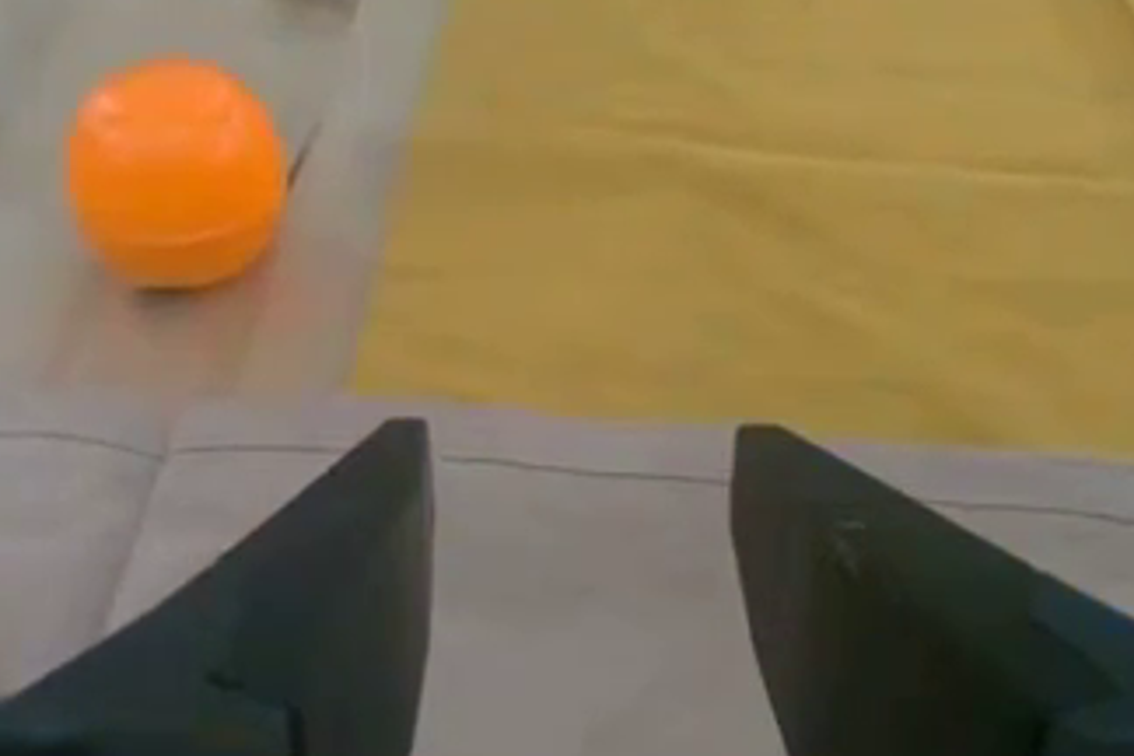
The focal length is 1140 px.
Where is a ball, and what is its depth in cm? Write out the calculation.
Position in the image: (176, 180)
Edges: (176, 61), (176, 288)
Apparent size = 288 - 61 = 227 px
Actual size: about 5.4 cm
Distance from the camera = focal length * actual size / apparent size = 1140 * 5.4 / 227 = 27.1 cm
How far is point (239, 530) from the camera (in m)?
0.232
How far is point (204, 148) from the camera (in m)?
0.261
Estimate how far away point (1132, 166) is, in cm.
30.9
